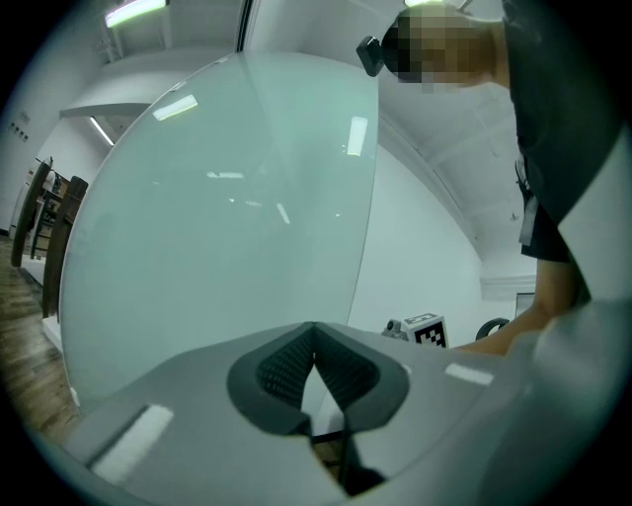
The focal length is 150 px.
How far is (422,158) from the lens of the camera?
1.380m

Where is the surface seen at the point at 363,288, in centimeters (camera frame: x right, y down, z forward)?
(26.6, 20.0, 78.8)

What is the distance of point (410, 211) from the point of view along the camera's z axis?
3.311 feet

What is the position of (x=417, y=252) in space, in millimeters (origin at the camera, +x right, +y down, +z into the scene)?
(753, 4, 981)

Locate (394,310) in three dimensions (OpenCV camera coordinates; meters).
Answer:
(0.499, 0.373, 0.843)

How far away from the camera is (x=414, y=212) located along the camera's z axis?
102.8 cm

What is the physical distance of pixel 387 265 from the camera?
0.864m

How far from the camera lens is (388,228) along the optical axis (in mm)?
901

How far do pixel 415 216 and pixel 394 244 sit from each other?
36.9cm

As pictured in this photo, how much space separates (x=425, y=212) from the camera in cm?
109.0

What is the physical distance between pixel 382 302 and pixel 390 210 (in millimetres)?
611

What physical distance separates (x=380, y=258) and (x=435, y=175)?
162.7cm

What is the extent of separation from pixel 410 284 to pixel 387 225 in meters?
0.435

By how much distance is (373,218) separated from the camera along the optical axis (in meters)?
0.869

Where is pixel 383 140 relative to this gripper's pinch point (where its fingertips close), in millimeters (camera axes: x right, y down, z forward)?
(615, -1074, 1000)

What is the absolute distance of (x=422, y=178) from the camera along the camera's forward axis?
1270 mm

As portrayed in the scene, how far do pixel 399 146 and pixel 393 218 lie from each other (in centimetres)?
94.3

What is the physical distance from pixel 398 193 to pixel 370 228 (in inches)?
17.34

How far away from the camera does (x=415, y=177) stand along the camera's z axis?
1116mm
